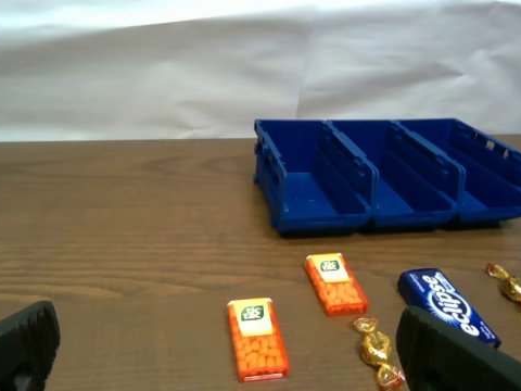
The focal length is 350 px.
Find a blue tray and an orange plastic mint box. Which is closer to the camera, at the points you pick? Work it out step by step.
Blue tray: at (352, 174), depth ≈ 39.7 cm
Orange plastic mint box: at (257, 343), depth ≈ 26.7 cm
Compare the depths: 26.7 < 39.7
Answer: orange plastic mint box
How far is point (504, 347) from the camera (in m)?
0.281
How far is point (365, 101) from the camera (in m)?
0.605
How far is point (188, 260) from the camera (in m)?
0.362
